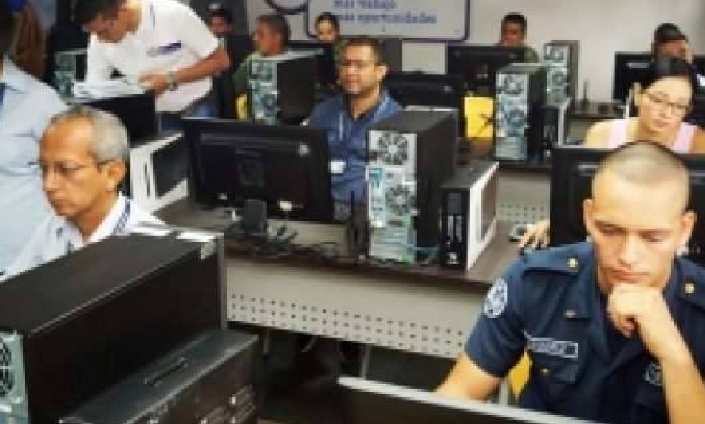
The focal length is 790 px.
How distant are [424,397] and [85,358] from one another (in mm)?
479

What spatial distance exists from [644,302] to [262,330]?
2.42 meters

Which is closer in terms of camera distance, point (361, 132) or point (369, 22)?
point (361, 132)

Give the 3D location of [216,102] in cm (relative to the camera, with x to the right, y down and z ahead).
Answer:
(-77, -62, 443)

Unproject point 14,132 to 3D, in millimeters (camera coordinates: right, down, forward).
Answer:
(-918, -217, 2143)

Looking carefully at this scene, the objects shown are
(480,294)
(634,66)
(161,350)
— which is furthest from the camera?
(634,66)

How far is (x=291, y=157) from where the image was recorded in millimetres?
2431

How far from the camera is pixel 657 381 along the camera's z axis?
1326 millimetres

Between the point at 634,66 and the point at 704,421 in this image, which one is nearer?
the point at 704,421

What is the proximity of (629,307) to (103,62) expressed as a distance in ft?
10.1

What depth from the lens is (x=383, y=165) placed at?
7.53 ft

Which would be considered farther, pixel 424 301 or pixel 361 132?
pixel 361 132

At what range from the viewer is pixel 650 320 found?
3.96 ft

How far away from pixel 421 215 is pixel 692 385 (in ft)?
3.96

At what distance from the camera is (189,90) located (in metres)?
3.75

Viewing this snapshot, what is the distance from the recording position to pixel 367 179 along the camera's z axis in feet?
7.70

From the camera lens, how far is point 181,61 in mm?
3735

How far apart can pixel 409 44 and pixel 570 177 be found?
5.71 m

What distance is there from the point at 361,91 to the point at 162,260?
86.6 inches

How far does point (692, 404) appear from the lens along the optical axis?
1198mm

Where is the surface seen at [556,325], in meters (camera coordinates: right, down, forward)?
(0.37, 0.21, 1.44)

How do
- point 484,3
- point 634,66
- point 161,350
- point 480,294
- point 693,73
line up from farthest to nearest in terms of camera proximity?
point 484,3 > point 634,66 > point 693,73 > point 480,294 > point 161,350

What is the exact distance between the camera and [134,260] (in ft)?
3.92
